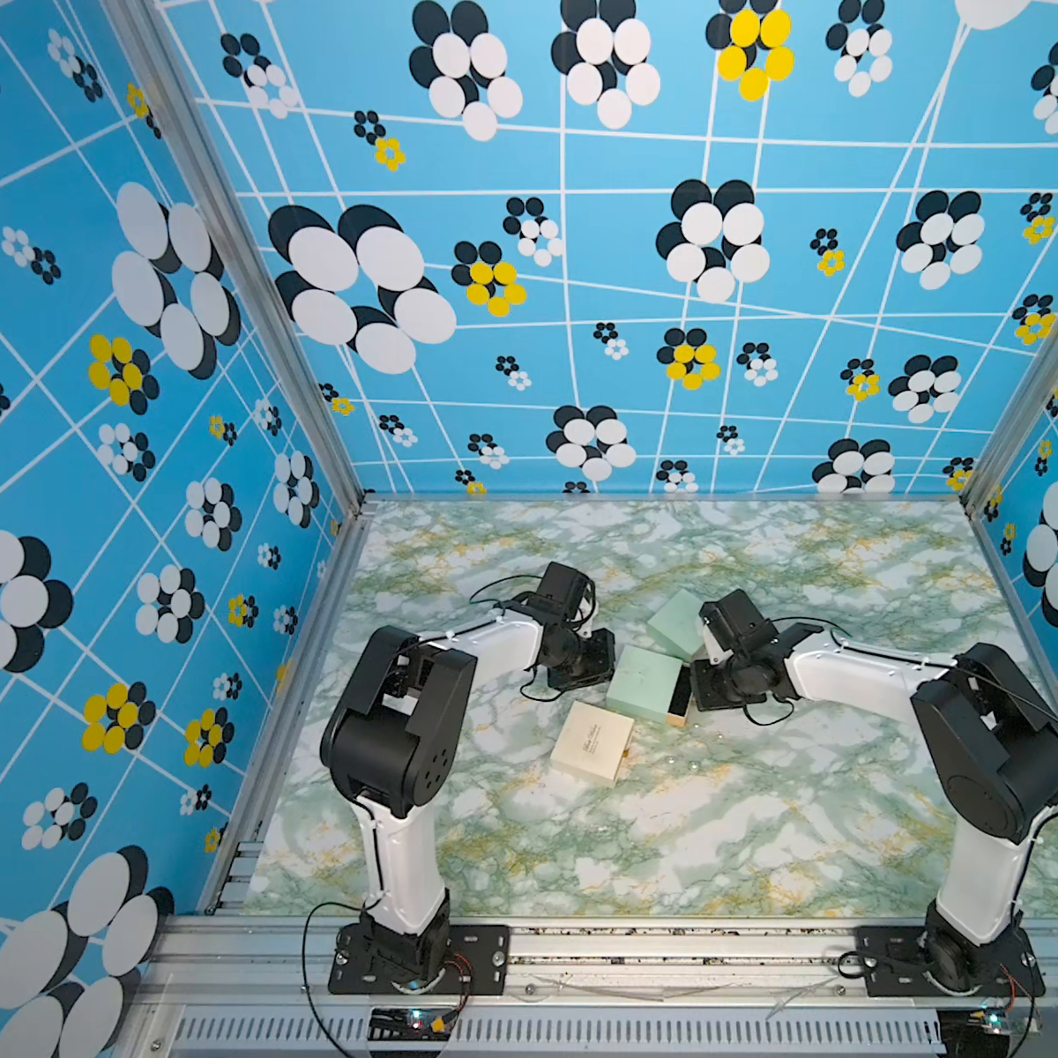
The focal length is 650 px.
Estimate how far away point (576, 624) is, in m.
0.882
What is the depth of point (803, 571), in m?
1.119
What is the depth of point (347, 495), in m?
1.229
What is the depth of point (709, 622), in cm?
80.3
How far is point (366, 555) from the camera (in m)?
1.144
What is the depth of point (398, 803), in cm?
51.7
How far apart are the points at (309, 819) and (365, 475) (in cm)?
63.2
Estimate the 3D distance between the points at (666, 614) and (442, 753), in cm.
54.7
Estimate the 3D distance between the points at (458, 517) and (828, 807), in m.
0.784
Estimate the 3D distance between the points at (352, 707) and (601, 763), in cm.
42.0
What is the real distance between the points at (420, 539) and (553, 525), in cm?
23.9
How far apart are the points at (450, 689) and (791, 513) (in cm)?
84.1
